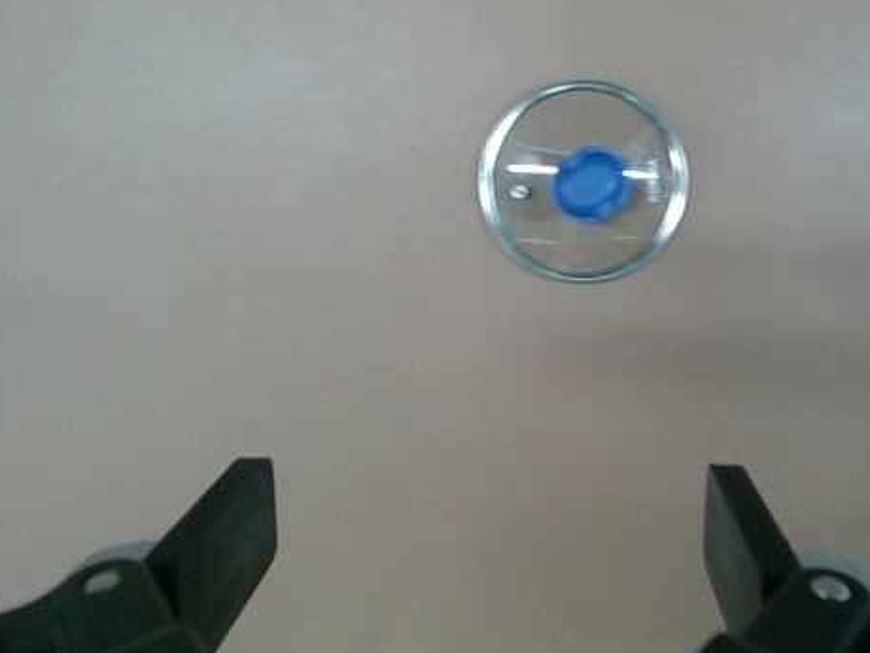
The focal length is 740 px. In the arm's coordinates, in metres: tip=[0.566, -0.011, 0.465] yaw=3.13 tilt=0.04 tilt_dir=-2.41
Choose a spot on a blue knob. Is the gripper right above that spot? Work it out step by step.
Blue knob: at (592, 188)
Going straight down, the gripper lands at: (509, 270)
Error right in the image ~ 0.067 m
Error up in the image ~ 0.069 m
Image right, in the arm's axes = (cos(yaw), sin(yaw)) = (cos(3.13), sin(3.13)) = (-1.000, 0.012)
Image up, in the arm's axes = (-sin(yaw), cos(yaw)) = (-0.012, -1.000)
Move = error right * image right + error up * image up = 0.067 * (-1.000, 0.012) + 0.069 * (-0.012, -1.000) = (-0.068, -0.068) m
Goal = tip + move = (0.566, -0.011) + (-0.068, -0.068) = (0.498, -0.079) m
Distance to move = sqrt((-0.068)**2 + (-0.068)**2) = 0.096 m
Lined up (within 0.02 m)? 0.096 >= 0.02, so no
